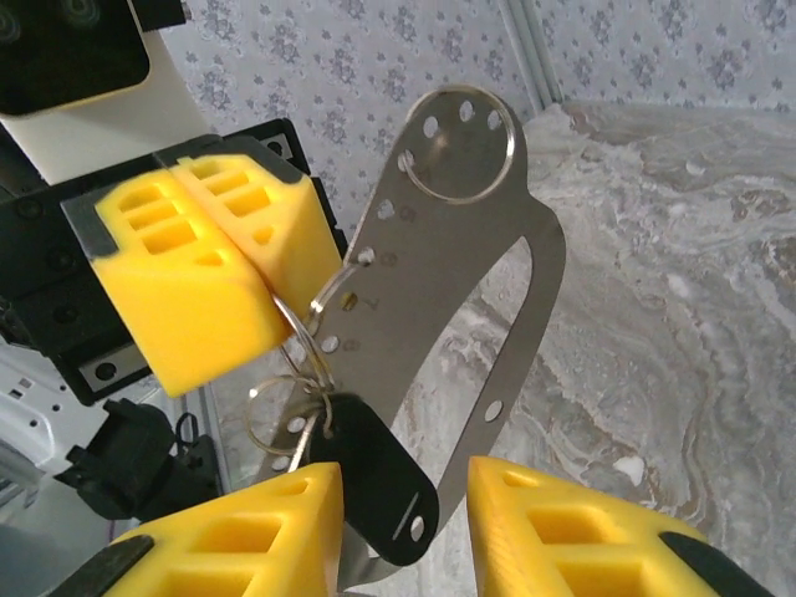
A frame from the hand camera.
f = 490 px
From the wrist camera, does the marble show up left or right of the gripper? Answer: right
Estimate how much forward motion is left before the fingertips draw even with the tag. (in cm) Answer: 2.6
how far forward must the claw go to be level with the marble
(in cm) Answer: 22.0
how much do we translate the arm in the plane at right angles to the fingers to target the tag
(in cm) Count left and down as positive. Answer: [0.3, 3.3]
